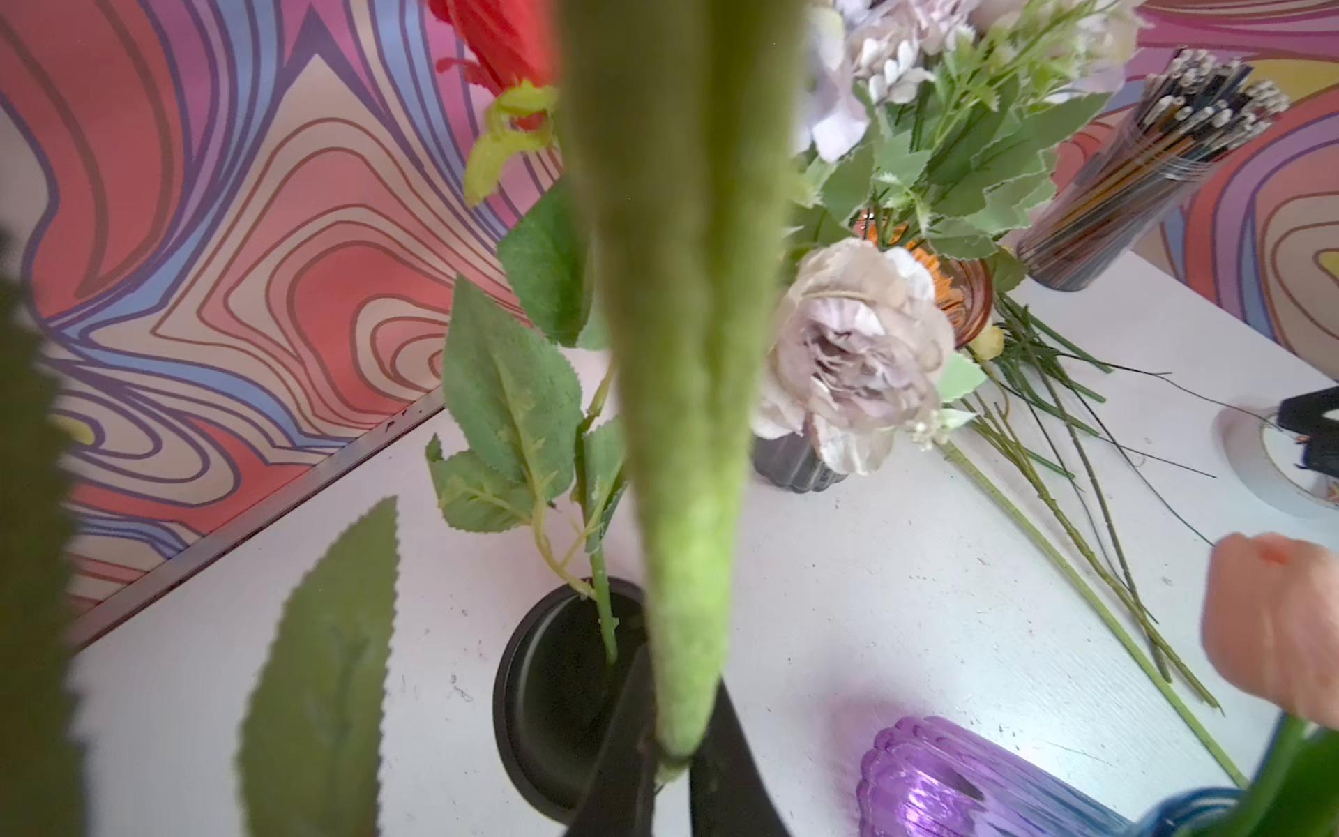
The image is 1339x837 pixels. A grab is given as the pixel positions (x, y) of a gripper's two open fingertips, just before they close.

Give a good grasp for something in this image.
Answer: [[1043, 542], [1084, 519]]

